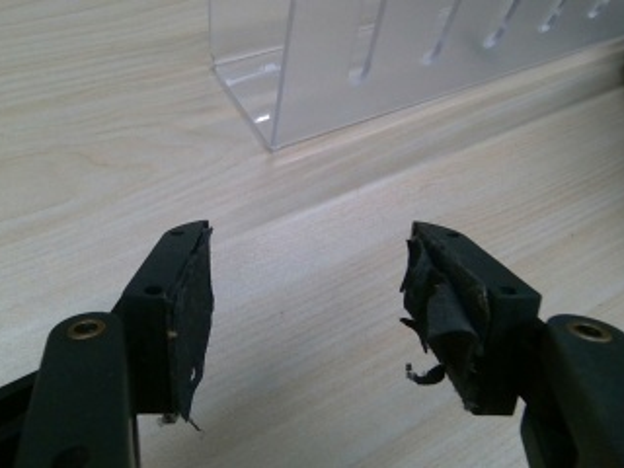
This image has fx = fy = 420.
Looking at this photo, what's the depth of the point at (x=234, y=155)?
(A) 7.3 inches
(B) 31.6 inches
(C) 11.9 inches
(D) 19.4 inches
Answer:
A
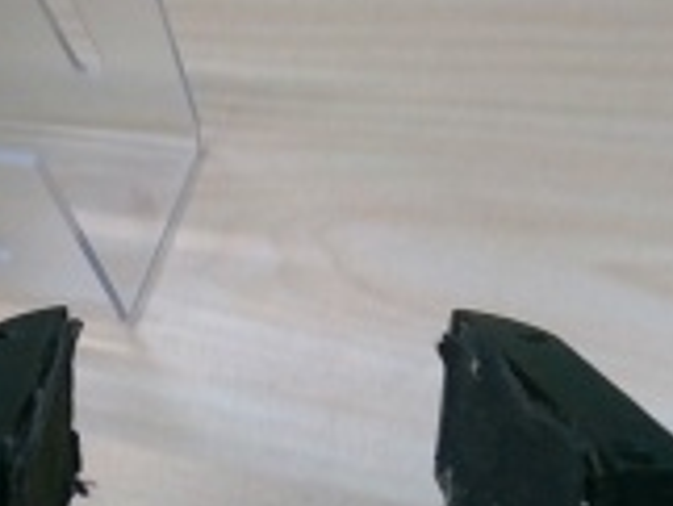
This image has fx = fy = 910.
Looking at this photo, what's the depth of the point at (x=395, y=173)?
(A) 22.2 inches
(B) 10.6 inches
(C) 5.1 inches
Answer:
B
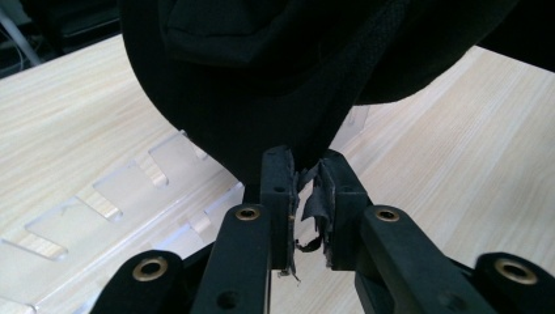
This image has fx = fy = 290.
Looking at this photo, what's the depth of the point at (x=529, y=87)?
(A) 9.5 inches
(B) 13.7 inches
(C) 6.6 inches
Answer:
B
